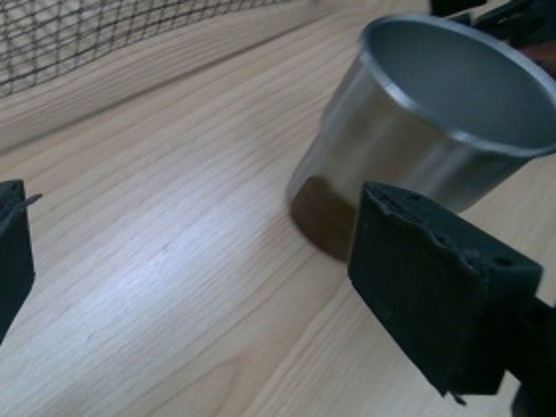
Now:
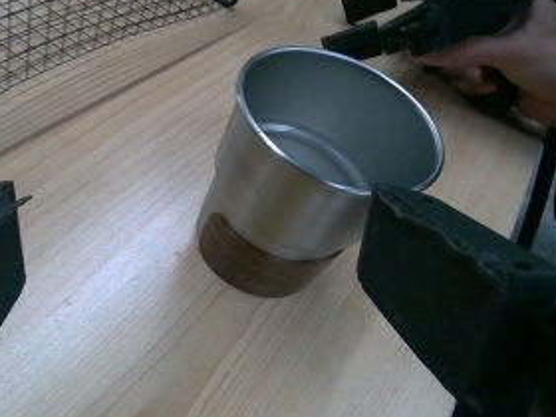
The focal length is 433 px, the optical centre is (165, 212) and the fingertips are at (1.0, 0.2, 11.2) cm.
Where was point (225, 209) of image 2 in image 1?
[327, 171]
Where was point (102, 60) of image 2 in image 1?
[192, 36]
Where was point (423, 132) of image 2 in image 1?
[545, 103]
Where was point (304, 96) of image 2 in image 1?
[421, 64]
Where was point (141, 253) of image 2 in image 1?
[234, 212]
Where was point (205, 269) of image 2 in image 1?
[296, 233]
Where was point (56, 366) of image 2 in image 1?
[156, 305]
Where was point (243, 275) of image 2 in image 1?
[337, 239]
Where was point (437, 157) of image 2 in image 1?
out of view
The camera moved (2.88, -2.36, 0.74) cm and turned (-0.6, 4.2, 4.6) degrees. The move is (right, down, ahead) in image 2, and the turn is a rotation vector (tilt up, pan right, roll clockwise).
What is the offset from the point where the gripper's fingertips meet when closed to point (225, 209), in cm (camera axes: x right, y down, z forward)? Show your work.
In image 1: (327, 171)
Lens distortion: small
With the camera's turn undone = (327, 171) rotated by (0.6, -4.2, -4.6) degrees = (288, 156)
Disparity in x = 288 - 225 = 63 px
Pixels from centre = 288 - 165 = 123 px
Depth = (focal length * move right - pixels from centre * move ahead) / disparity = (433 * 2.88 - 123 * 0.74) / 63 = (1247.04 - 91.02) / 63 = 1156.02 / 63 = 18.3 cm
Right of the camera = (x - centre x) * depth / focal length = (225 - 165) * 18.3 / 433 = 2.5 cm
Down from the camera = (y - centre y) * depth / focal length = (209 - 212) * 18.3 / 433 = -0.1 cm
From the fingertips = (right, down, depth) - fingertips = (2.5, -0.1, 18.3) - (1.0, 0.2, 11.2) = (1.5, -0.3, 7.1) cm
Would closing now pinch that exact spot? no
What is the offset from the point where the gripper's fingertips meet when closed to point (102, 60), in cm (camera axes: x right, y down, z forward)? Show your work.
In image 1: (192, 36)
Lens distortion: small
With the camera's turn undone = (192, 36) rotated by (0.6, -4.2, -4.6) degrees = (146, 30)
Disparity in x = 146 - 102 = 44 px
Pixels from centre = 146 - 165 = -19 px
Depth = (focal length * move right - pixels from centre * move ahead) / disparity = (433 * 2.88 - (-19) * 0.74) / 44 = (1247.04 - (-14.06)) / 44 = 1261.1 / 44 = 28.7 cm
Right of the camera = (x - centre x) * depth / focal length = (102 - 165) * 28.7 / 433 = -4.2 cm
Down from the camera = (y - centre y) * depth / focal length = (60 - 212) * 28.7 / 433 = -10.1 cm
From the fingertips = (right, down, depth) - fingertips = (-4.2, -10.1, 28.7) - (1.0, 0.2, 11.2) = (-5.2, -10.3, 17.5) cm
Would closing now pinch that exact spot? no
